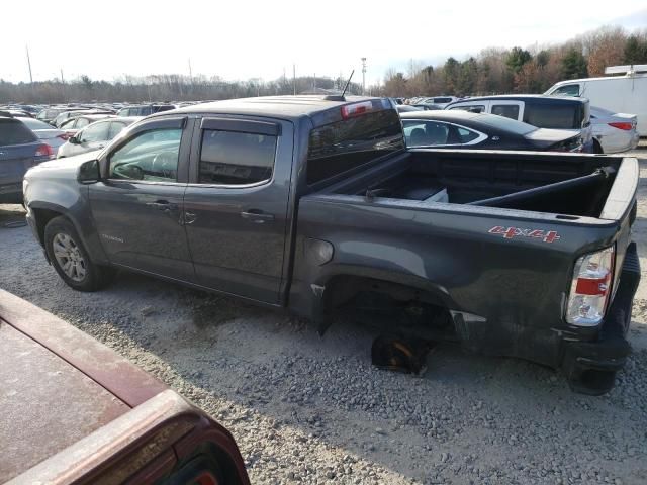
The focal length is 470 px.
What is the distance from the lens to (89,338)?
182 centimetres

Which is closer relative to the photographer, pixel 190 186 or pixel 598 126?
pixel 190 186

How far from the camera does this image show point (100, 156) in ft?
13.7

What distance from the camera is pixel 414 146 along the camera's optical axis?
686 centimetres

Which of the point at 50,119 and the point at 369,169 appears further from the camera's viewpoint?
the point at 50,119

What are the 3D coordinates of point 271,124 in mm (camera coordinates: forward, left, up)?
(3268, 361, 816)

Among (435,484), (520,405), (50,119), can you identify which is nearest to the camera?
(435,484)

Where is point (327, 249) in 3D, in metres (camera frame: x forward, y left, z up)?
(3.05, -0.02, -0.04)

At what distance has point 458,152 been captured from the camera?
14.1 ft

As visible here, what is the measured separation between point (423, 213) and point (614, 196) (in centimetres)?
112

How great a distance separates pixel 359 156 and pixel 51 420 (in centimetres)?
292

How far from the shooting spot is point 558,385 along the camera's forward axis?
3090mm

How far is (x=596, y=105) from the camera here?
14.5 m

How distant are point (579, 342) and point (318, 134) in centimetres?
204

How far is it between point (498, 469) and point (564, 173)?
246 cm

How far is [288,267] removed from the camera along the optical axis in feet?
10.8

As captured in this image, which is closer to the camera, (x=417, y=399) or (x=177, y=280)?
(x=417, y=399)

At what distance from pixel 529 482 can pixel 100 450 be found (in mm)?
2102

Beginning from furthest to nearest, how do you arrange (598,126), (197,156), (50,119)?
1. (50,119)
2. (598,126)
3. (197,156)

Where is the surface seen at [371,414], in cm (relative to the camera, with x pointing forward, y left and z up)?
(292, -30, -107)

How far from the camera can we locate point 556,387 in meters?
3.07

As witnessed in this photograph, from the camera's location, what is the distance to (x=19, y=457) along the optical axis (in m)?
1.25

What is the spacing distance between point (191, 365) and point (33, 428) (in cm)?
220
